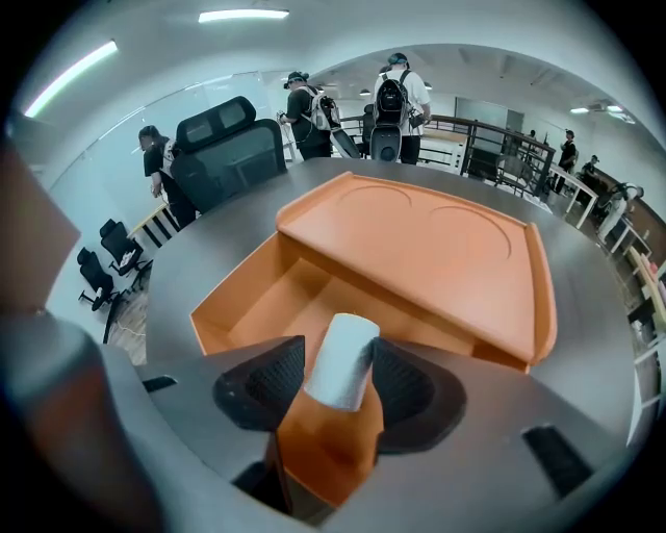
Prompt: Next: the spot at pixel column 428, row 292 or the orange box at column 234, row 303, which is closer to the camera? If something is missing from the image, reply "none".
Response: The spot at pixel column 428, row 292.

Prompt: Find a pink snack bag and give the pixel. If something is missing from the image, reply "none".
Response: none

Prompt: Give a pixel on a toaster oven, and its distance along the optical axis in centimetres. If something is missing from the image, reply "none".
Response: none

